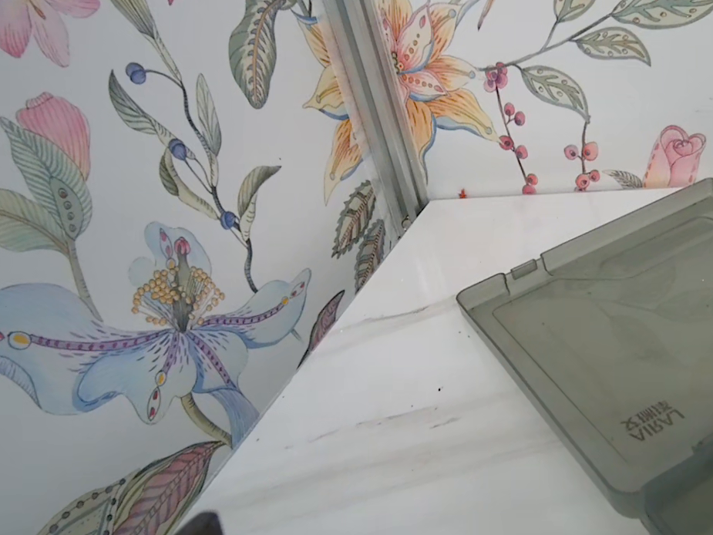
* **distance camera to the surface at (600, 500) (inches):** 8.5
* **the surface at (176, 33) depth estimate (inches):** 14.9
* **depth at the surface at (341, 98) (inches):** 20.3
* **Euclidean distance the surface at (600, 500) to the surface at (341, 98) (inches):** 16.0
